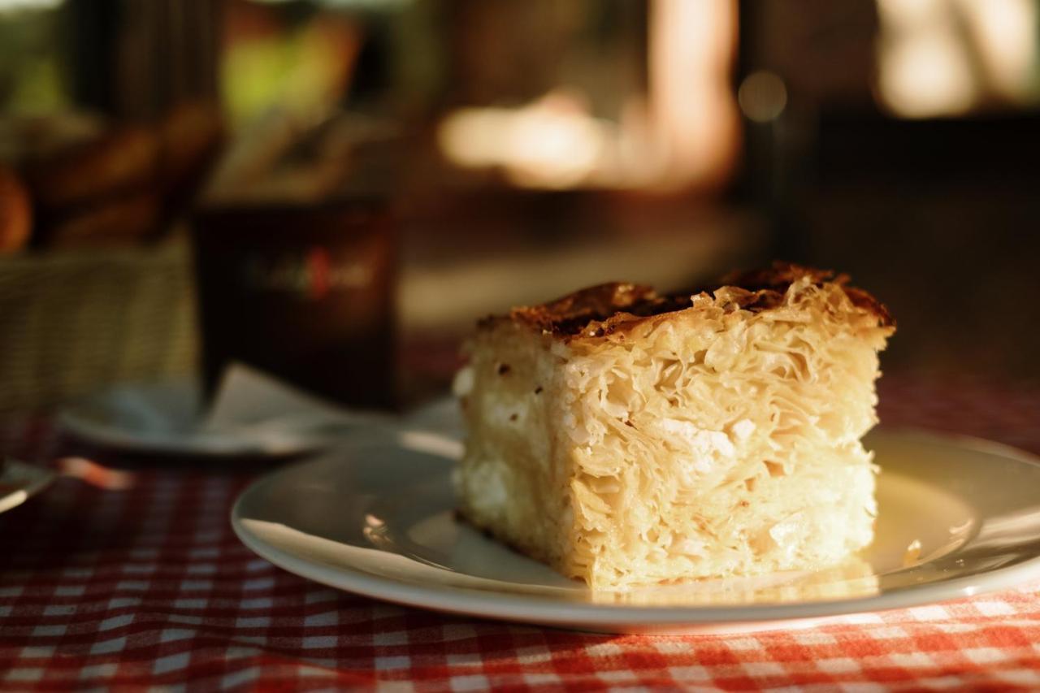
**Question:** Which one is deeper in the image, the slice of layered pastry or the white napkin? Format: JSON
**Answer:** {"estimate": "white napkin"}

**Question:** Depth of the dark container from the viewer? Report lengths in centimeters. Format: JSON
**Answer:** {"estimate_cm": 55.7}

**Question:** Is the point at (256, 448) out past 30 centimetres from the camera? Format: JSON
**Answer:** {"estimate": true}

